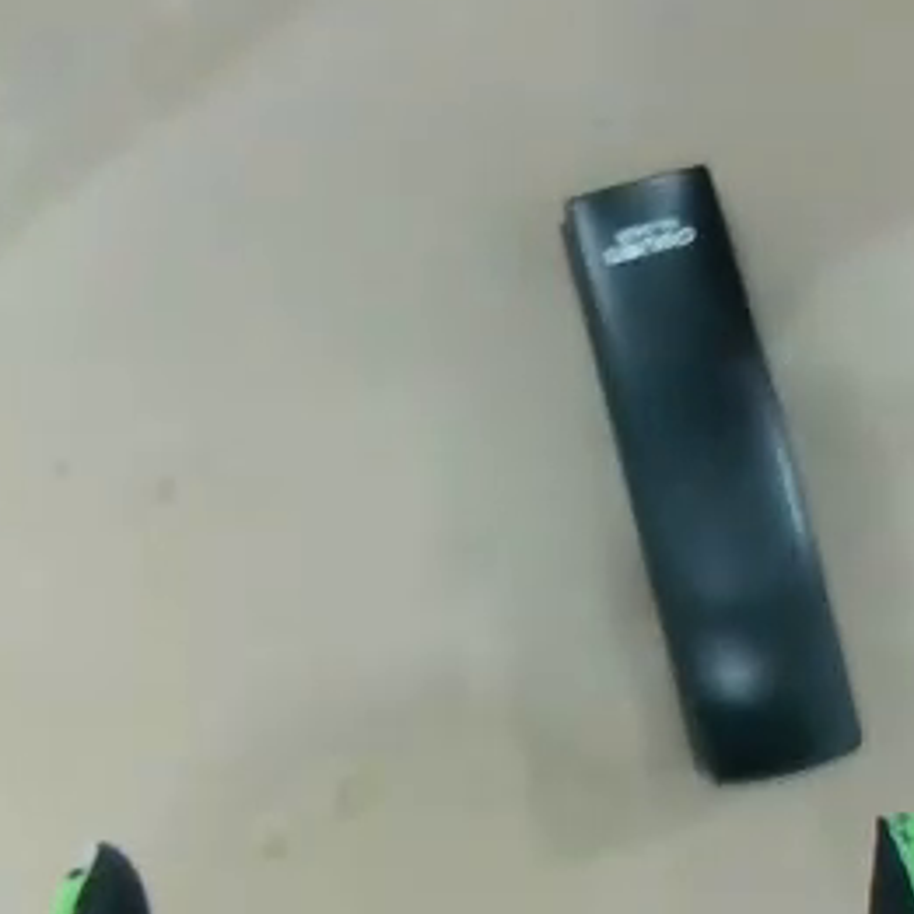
* **the black stapler len (metres):** 0.11
* **the black stapler physical width (metres):** 0.03
* **sensor-to-black stapler distance (metres):** 0.21
